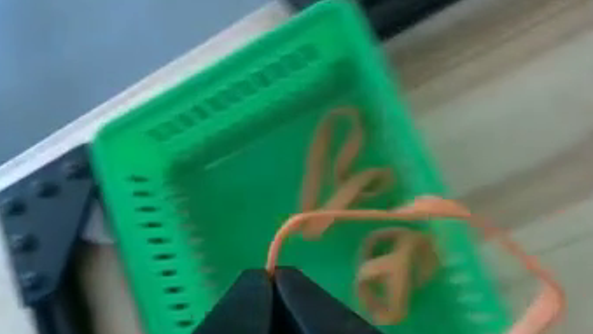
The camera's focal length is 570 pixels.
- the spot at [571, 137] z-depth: 0.23 m.
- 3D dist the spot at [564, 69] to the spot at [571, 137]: 0.03 m.
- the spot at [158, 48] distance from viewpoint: 1.31 m.
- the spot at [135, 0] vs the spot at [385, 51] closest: The spot at [385, 51].
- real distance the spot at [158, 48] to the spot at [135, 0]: 0.15 m.
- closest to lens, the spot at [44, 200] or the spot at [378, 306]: The spot at [378, 306].
